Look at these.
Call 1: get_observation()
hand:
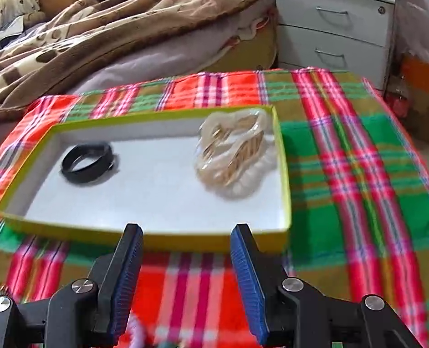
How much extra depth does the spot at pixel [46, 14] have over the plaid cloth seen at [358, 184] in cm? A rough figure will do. With the plaid cloth seen at [358, 184] set to zero depth, the spot at pixel [46, 14] sits at 162 centimeters.
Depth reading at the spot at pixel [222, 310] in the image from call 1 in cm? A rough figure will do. In camera coordinates, the spot at pixel [222, 310] in the image from call 1 has a depth of 18 centimeters.
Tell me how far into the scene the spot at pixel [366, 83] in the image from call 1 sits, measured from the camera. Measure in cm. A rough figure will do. The spot at pixel [366, 83] in the image from call 1 is at a depth of 36 centimeters.
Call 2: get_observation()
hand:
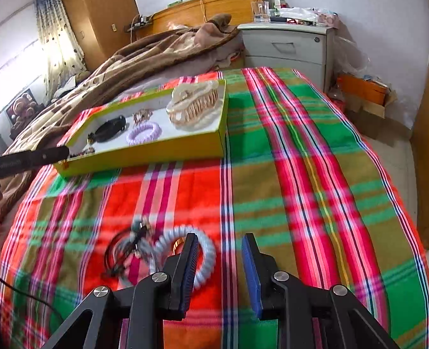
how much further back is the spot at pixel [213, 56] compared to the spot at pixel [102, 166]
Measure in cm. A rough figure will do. Taking the spot at pixel [102, 166] as the reference, the spot at pixel [213, 56] is farther away by 51 centimeters.
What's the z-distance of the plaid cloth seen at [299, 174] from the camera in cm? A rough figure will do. The plaid cloth seen at [299, 174] appears at a camera distance of 17 centimeters.
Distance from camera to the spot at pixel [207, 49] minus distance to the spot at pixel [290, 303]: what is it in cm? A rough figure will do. Measured from the camera, the spot at pixel [207, 49] sits behind the spot at pixel [290, 303] by 61 centimeters.
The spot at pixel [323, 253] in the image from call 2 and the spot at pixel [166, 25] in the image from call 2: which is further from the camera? Depth comparison of the spot at pixel [323, 253] in the image from call 2 and the spot at pixel [166, 25] in the image from call 2: the farther is the spot at pixel [166, 25] in the image from call 2.
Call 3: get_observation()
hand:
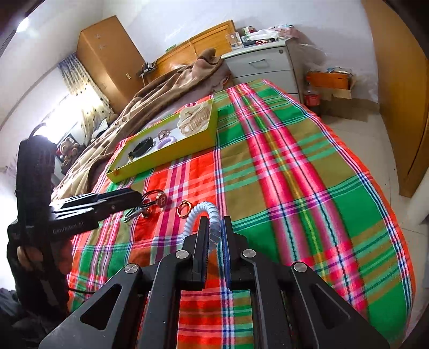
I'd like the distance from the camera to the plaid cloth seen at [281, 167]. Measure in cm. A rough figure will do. The plaid cloth seen at [281, 167] appears at a camera distance of 18 centimeters.
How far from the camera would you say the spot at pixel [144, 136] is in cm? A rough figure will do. Measured from the camera, the spot at pixel [144, 136] is 43 centimeters away.
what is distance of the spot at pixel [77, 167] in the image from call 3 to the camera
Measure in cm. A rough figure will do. The distance from the camera to the spot at pixel [77, 167] in the image from call 3 is 108 centimeters.
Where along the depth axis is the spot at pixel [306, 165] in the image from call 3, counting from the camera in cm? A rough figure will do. The spot at pixel [306, 165] in the image from call 3 has a depth from the camera of 17 centimeters.
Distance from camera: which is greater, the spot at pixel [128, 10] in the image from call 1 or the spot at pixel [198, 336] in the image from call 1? Between the spot at pixel [128, 10] in the image from call 1 and the spot at pixel [198, 336] in the image from call 1, the greater distance from the camera belongs to the spot at pixel [128, 10] in the image from call 1.
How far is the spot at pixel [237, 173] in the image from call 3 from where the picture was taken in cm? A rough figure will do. The distance between the lens and the spot at pixel [237, 173] in the image from call 3 is 21 centimeters.
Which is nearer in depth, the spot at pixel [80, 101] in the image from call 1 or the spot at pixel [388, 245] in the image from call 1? Comparing the spot at pixel [80, 101] in the image from call 1 with the spot at pixel [388, 245] in the image from call 1, the nearer to the camera is the spot at pixel [388, 245] in the image from call 1.
